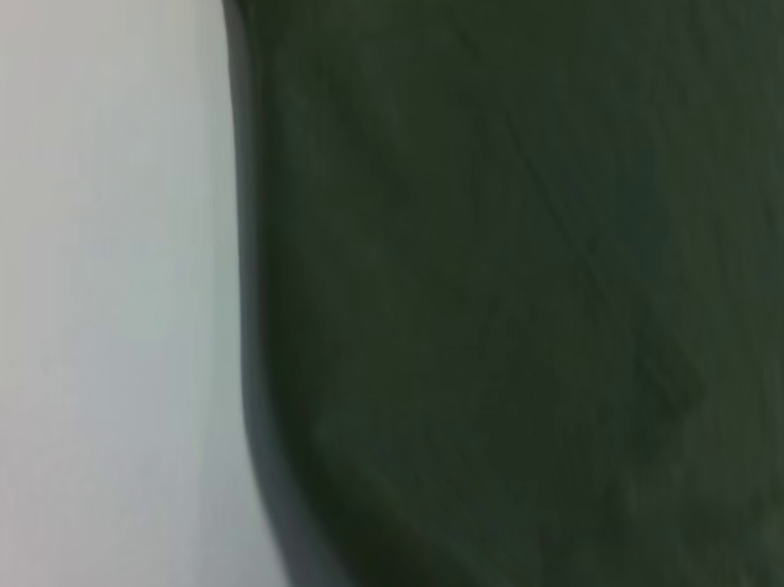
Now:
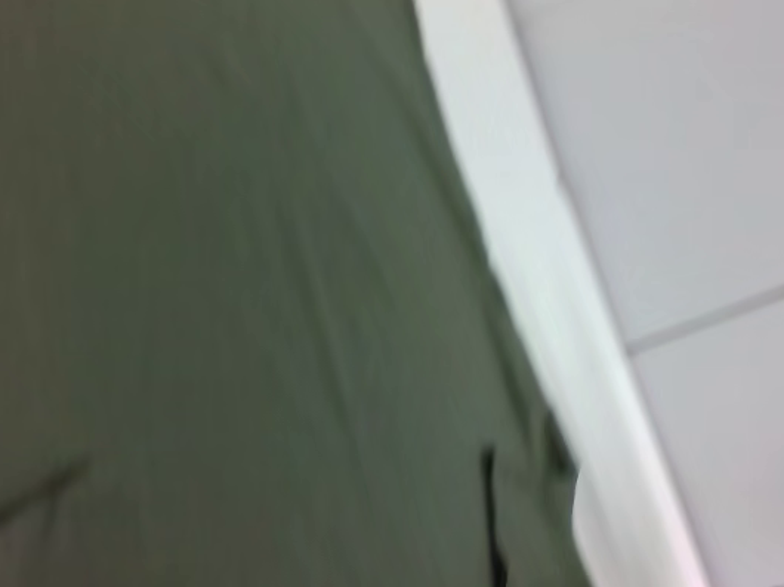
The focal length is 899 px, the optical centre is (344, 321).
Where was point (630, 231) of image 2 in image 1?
out of view
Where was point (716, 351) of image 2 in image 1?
out of view
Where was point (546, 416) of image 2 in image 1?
out of view
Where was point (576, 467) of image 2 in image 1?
out of view
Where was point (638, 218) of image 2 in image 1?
out of view
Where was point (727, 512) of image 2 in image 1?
out of view
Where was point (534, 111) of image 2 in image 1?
out of view
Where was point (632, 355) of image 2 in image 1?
out of view
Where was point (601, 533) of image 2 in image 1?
out of view
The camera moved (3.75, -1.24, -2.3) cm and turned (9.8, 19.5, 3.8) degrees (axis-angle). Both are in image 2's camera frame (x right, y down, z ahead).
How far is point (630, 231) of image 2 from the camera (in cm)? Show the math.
Same point in image 1: out of view, so can't triangulate
Estimated depth ≈ 95.1 cm
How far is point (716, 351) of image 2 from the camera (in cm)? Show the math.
Same point in image 1: out of view, so can't triangulate
Estimated depth ≈ 89.6 cm
